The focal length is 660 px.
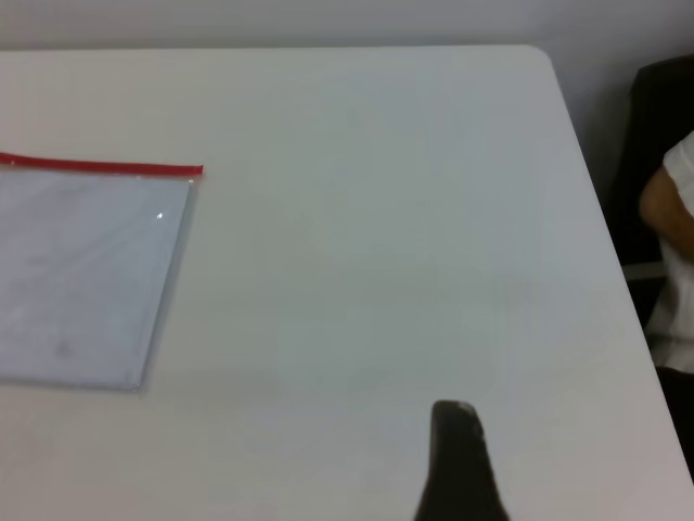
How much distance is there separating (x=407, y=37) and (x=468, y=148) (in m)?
0.206

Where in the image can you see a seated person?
[672,217]

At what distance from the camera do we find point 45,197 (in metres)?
0.621

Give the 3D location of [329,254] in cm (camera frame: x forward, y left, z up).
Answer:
(59.2, 1.1, 1.0)

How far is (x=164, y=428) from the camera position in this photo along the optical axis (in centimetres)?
49.9

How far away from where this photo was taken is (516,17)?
0.779m

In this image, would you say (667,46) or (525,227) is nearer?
(525,227)

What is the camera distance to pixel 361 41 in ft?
2.621

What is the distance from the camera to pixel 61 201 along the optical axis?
2.028 feet

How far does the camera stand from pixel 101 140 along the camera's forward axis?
2.179 feet

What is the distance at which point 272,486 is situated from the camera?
18.77 inches

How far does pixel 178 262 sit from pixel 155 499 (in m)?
0.204

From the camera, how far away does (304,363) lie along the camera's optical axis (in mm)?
532

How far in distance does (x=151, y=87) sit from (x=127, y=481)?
42.0cm

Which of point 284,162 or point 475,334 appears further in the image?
point 284,162

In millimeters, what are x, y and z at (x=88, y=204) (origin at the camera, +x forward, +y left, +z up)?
(617, 235, 57)

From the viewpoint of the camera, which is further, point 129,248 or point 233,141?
point 233,141

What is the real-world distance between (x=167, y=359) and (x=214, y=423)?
0.223 feet
